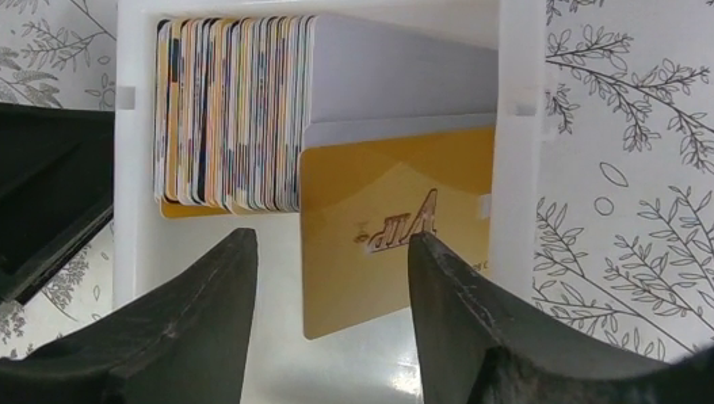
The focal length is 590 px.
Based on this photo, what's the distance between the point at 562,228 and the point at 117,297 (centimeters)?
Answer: Roughly 15.0 cm.
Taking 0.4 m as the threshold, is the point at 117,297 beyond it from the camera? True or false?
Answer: False.
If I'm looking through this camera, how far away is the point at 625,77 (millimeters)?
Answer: Roughly 199 mm.
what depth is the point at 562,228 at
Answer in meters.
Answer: Roughly 0.209 m.
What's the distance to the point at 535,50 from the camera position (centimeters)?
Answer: Roughly 13.7 cm.
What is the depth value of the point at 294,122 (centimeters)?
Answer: Roughly 15.7 cm.
